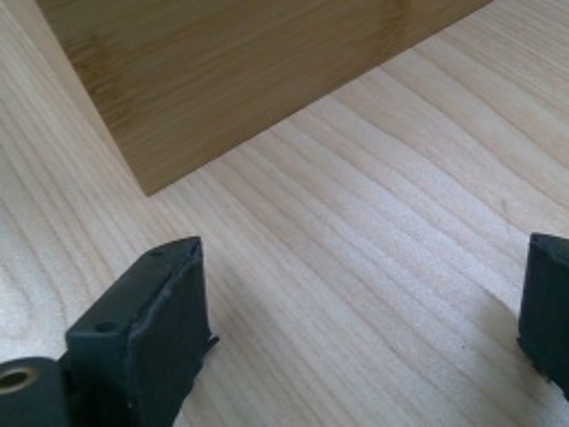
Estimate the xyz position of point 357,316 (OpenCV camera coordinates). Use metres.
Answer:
(0.016, 0.023, 0.103)

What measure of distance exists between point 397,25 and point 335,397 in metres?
0.10

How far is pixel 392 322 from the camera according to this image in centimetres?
10.2

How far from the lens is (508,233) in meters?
0.11

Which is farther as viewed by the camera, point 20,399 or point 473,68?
point 473,68

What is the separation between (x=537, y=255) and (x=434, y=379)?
33 millimetres

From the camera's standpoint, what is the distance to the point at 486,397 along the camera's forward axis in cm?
9.2

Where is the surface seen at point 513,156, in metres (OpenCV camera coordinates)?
(0.062, -0.015, 0.124)

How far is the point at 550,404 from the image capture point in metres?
0.09

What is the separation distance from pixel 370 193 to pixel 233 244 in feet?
0.12

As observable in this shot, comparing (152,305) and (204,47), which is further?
(204,47)

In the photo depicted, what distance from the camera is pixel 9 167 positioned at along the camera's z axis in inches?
5.24

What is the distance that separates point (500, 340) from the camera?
0.10 meters

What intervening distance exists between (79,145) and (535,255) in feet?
0.38

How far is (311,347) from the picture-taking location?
0.10 m

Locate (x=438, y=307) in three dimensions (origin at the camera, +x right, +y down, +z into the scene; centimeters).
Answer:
(3.5, 2.1, 10.3)

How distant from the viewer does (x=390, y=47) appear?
143 millimetres

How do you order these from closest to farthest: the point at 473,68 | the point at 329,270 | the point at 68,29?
the point at 68,29
the point at 329,270
the point at 473,68

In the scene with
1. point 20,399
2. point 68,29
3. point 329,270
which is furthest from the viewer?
point 329,270

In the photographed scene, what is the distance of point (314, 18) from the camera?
117mm

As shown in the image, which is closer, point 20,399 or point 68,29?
point 20,399

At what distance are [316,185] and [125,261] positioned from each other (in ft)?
0.16

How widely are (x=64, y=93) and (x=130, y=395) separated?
0.11 meters
